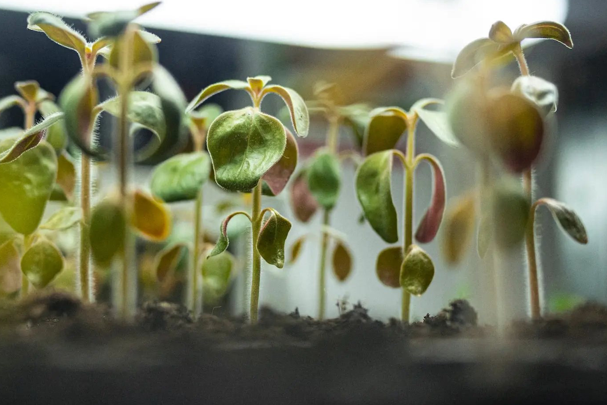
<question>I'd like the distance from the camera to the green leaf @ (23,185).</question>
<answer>17.3 cm</answer>
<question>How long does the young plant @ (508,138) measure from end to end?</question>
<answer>7.7 cm</answer>
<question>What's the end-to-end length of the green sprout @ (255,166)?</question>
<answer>6.6 cm</answer>
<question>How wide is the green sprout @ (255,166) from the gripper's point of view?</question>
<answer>2.3 cm</answer>
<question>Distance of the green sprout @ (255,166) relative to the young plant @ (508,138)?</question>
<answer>6.4 cm</answer>
